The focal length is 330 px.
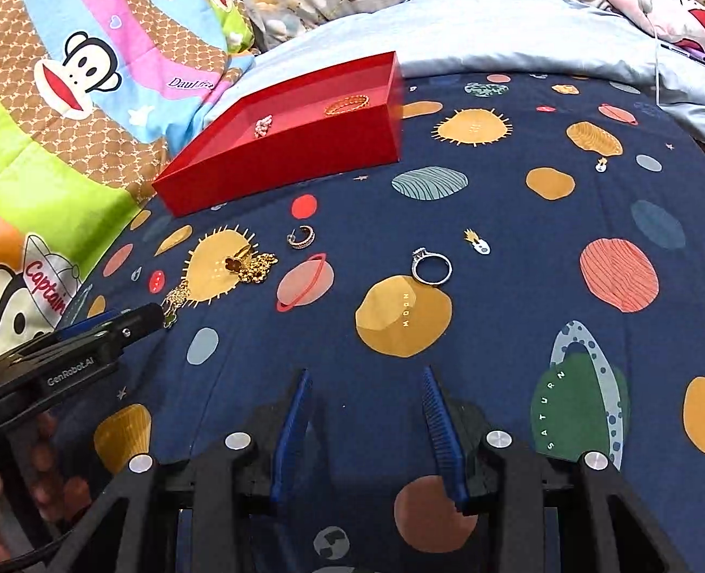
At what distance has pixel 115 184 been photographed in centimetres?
38.9

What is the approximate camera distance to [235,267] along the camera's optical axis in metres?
0.22

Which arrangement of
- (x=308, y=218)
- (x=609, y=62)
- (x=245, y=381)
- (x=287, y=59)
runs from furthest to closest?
(x=287, y=59), (x=609, y=62), (x=308, y=218), (x=245, y=381)

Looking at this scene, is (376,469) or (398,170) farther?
(398,170)

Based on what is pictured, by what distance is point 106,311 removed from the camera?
0.25m

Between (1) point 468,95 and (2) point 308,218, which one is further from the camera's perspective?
(1) point 468,95

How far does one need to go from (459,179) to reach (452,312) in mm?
105

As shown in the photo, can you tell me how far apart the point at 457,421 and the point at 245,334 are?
0.13 m

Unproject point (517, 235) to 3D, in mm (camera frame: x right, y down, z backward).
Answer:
(88, -28, -164)

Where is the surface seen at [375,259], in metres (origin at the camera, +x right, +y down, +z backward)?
(0.013, -0.015, -0.185)

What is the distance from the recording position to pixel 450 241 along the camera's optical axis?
0.577ft

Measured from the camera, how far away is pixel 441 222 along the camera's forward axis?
187 millimetres

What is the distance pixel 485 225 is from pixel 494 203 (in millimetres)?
21

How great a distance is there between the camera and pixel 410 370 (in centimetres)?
13.6

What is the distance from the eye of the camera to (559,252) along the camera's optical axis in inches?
5.82

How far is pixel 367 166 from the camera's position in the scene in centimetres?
25.0

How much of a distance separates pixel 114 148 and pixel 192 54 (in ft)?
1.19
